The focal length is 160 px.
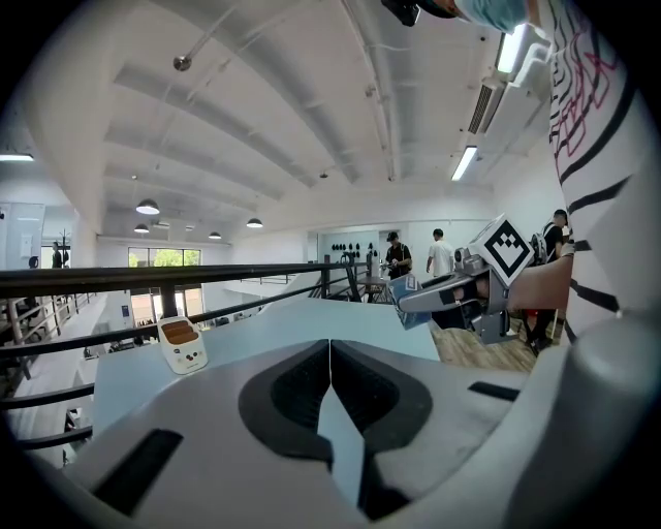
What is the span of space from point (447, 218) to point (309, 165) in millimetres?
4352

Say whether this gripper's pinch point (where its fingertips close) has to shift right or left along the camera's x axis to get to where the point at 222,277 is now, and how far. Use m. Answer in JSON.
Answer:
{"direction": "left", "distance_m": 0.532}

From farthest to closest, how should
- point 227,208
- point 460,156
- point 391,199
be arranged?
point 227,208 > point 391,199 > point 460,156

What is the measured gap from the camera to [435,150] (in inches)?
111.38

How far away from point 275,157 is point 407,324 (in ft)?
15.421

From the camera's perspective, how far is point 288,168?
4027 millimetres

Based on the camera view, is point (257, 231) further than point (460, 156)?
Yes

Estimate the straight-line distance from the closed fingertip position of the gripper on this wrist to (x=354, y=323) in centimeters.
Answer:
62.5

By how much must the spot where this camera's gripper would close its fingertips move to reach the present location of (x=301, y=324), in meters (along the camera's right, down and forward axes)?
(-0.141, 0.222, 0.565)

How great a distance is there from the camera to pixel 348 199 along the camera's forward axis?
15.987 ft

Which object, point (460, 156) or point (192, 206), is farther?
point (192, 206)

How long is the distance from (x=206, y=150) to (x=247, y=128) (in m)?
1.287

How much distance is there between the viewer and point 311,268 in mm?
1455

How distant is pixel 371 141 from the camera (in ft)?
9.784

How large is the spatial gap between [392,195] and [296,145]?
3.086 m

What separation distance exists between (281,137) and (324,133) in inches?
40.98

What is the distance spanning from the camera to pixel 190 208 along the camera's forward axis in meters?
4.573

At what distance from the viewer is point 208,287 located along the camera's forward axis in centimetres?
552.0

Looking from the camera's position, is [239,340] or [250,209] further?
[250,209]

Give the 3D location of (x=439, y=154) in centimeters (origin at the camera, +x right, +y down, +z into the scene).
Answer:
(272.0, -274.6, 293.5)

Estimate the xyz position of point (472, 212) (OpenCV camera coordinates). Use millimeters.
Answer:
(4192, -1538, 3528)

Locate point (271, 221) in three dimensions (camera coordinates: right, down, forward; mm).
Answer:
(-2362, -1711, 5891)

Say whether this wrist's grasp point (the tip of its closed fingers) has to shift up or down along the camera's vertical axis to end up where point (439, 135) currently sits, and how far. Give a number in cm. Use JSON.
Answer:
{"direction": "up", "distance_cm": 281.6}

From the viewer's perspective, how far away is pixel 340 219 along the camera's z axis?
196.98 inches

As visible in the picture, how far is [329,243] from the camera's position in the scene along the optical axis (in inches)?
231.77

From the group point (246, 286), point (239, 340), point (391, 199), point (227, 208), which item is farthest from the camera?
point (246, 286)

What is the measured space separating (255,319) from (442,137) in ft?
14.611
